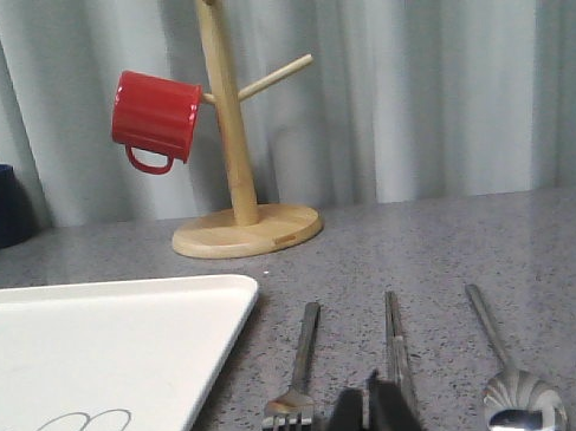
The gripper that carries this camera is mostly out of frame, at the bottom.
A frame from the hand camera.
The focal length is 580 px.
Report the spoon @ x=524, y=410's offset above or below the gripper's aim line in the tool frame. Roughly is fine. 86 millimetres down.
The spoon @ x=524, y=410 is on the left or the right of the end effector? Right.
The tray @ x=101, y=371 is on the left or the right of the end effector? Left.
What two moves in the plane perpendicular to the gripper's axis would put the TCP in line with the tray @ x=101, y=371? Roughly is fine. 160 millimetres left / 110 millimetres down.
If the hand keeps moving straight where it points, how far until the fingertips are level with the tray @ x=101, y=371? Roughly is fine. 210 millimetres.
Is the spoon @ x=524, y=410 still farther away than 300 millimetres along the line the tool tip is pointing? Nope.
